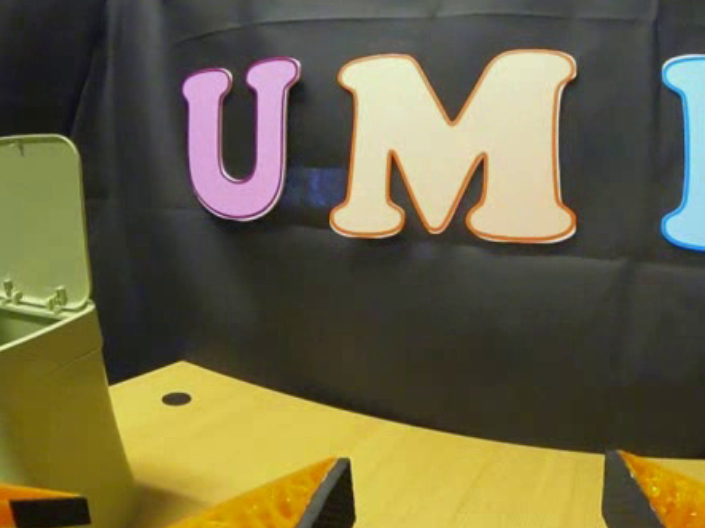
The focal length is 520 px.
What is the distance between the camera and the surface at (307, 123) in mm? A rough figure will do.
Approx. 783 mm.
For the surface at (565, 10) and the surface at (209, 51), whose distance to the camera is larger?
The surface at (209, 51).
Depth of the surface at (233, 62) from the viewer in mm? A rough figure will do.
Approx. 838 mm.
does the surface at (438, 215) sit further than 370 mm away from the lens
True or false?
True.
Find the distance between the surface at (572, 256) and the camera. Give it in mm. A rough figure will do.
Approx. 626 mm.
